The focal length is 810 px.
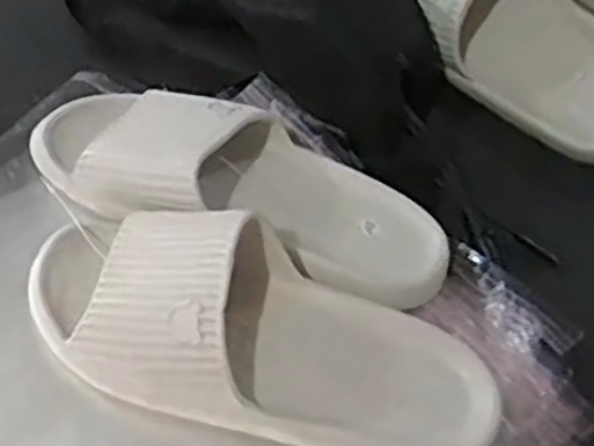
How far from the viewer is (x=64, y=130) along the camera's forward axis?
0.56 m

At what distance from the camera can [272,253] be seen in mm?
489

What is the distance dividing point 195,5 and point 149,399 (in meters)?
0.35

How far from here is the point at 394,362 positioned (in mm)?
470

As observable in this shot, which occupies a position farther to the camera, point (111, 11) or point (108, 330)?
point (111, 11)

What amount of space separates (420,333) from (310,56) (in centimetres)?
24.5

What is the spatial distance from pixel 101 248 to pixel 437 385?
0.705 feet

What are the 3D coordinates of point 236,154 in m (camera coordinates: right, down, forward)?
(-0.041, -0.045, 0.536)

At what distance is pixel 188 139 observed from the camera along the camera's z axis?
512 mm

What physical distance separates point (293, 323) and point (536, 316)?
0.15 meters

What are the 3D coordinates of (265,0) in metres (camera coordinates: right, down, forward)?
(-0.026, -0.175, 0.645)

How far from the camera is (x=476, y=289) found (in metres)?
0.54

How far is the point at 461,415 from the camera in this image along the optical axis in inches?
18.22

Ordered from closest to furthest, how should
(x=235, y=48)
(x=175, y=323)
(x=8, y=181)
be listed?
1. (x=175, y=323)
2. (x=8, y=181)
3. (x=235, y=48)

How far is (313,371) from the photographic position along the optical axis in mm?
460

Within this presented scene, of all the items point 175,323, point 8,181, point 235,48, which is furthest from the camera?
point 235,48

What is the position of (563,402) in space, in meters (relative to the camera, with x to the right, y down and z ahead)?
(0.150, 0.103, 0.497)

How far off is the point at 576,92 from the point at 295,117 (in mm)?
221

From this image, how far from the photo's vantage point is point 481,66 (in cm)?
67.1

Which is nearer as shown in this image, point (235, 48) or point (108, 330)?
point (108, 330)

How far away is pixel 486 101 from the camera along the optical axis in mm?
674

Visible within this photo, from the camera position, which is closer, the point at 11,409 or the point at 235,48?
the point at 11,409
